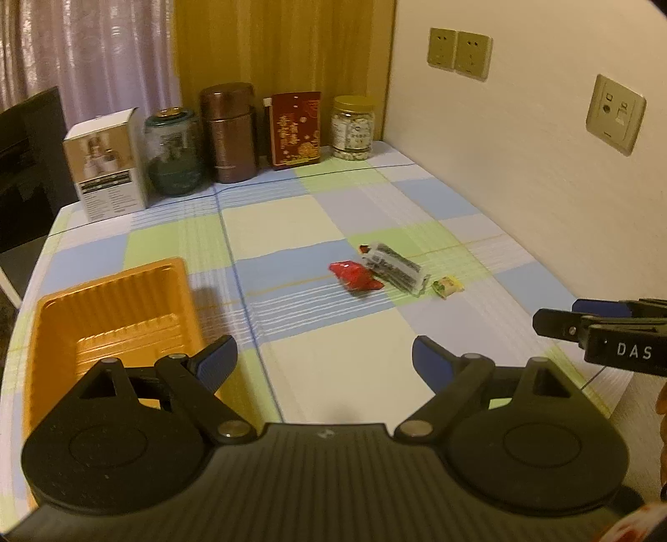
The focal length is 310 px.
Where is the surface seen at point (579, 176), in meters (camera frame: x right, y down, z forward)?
(0.381, -0.130, 0.334)

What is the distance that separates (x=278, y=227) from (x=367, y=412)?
31.9cm

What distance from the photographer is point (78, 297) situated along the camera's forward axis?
0.924 feet

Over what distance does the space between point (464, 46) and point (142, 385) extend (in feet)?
2.172

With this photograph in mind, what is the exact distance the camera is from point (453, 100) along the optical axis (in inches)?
20.85

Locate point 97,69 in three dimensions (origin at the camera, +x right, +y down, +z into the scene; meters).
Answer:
(-1.024, -0.877, 0.906)

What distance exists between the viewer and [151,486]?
38mm

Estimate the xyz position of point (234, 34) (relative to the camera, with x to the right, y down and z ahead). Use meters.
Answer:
(-0.183, -0.467, 0.488)

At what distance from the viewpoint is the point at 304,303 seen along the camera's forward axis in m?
0.377

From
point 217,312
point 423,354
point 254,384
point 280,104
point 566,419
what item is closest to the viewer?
point 566,419

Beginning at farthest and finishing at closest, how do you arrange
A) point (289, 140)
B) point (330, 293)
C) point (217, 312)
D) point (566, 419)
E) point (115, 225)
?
point (289, 140)
point (115, 225)
point (330, 293)
point (217, 312)
point (566, 419)

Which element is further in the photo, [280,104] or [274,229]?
[280,104]

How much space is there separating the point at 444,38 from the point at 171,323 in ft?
2.290

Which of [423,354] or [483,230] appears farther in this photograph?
[483,230]

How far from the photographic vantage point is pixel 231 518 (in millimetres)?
35

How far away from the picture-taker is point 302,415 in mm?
271

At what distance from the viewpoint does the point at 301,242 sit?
0.467 meters

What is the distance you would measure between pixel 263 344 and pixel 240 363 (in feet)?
0.114

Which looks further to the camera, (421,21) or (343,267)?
(421,21)

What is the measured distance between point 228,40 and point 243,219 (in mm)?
384

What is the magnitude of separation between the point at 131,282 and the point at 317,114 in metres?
0.481

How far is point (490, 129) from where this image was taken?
474 millimetres

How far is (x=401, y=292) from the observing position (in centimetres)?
39.4
